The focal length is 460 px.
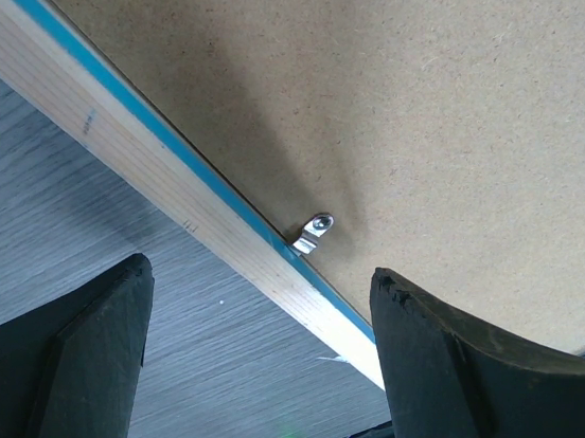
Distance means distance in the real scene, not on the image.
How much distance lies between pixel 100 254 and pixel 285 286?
0.064m

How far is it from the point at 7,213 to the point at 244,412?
172 millimetres

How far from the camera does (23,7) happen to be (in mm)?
84

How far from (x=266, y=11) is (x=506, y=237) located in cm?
12.5

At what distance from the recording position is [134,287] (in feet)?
0.409

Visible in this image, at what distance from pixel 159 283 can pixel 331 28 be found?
0.353ft

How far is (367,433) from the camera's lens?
30.7 centimetres

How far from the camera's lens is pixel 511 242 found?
178mm

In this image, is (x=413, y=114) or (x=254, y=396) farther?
(x=254, y=396)

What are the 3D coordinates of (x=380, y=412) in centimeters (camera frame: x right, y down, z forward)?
(5.5, 12.1, 28.9)

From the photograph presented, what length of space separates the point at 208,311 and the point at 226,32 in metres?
0.115

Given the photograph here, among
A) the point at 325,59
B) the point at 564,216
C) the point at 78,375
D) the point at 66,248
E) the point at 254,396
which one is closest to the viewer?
the point at 78,375

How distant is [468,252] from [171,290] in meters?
0.114

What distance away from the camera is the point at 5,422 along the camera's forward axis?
0.209 ft

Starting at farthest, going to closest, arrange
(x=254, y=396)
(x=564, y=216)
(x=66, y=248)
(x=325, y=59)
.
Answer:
(x=254, y=396) > (x=564, y=216) > (x=66, y=248) > (x=325, y=59)

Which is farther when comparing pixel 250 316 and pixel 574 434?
pixel 250 316

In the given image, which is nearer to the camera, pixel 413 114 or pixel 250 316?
pixel 413 114

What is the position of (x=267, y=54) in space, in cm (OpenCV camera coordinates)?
(-0.6, -4.0, 11.1)

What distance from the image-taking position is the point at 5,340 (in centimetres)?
7.9

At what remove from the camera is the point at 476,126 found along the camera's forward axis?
13.6 cm

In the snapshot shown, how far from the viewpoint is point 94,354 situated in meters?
0.097

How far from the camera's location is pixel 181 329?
189 millimetres

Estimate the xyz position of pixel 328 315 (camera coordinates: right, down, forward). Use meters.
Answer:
(0.013, 0.036, 0.173)
